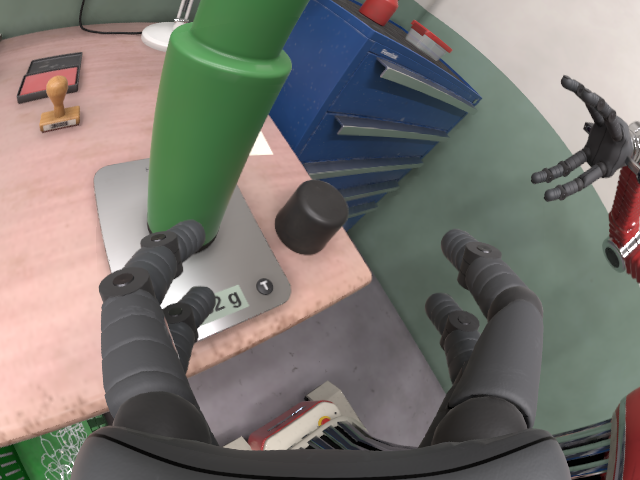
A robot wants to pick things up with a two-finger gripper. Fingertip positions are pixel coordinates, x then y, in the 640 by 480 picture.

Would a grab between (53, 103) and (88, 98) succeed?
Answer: No

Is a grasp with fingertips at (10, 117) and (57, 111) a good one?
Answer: No

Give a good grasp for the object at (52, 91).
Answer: [[37, 102], [78, 93]]

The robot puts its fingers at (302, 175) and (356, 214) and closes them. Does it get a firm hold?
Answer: No

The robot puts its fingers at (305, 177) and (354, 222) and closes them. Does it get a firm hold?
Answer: No

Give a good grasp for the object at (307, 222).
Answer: [[282, 193], [340, 240]]

